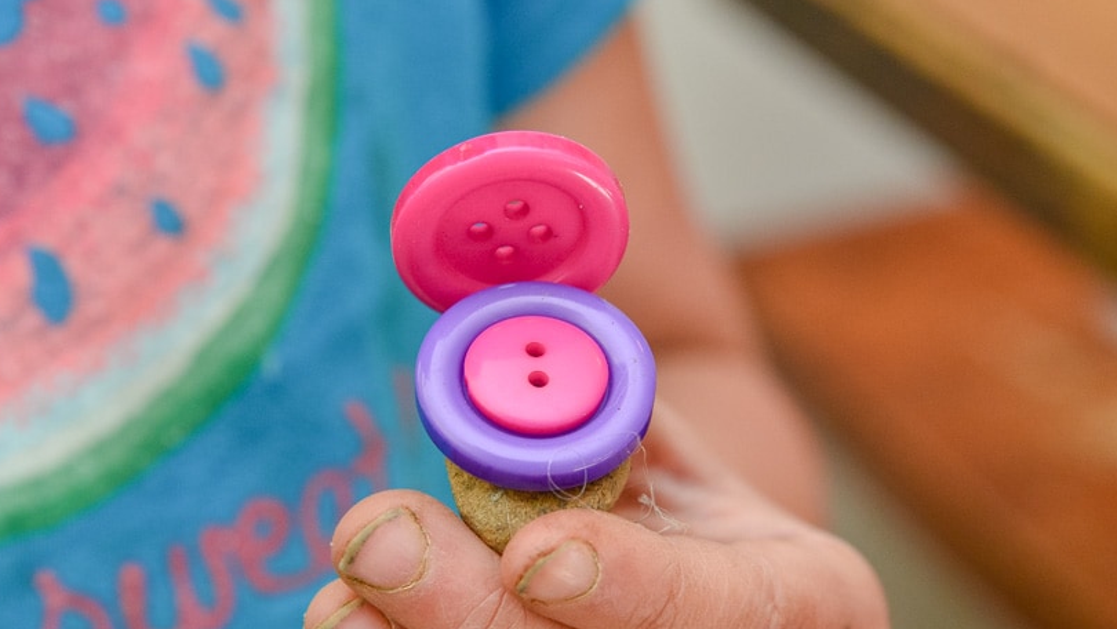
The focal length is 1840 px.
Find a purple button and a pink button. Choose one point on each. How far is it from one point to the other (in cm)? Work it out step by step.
Purple button: at (505, 437), depth ≈ 21.7 cm
Pink button: at (509, 217), depth ≈ 22.4 cm
Difference in the image plane ≈ 2.7 cm
Depth difference = 22.4 - 21.7 = 0.7 cm
Distance = sqrt(difference in the image plane^2 + depth difference^2) = sqrt(2.7^2 + 0.7^2) = 2.8 cm
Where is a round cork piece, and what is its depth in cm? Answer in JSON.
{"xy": [524, 505], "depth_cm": 22.2}
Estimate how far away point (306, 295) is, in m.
0.295
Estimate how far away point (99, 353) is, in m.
0.275
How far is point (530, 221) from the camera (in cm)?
22.5
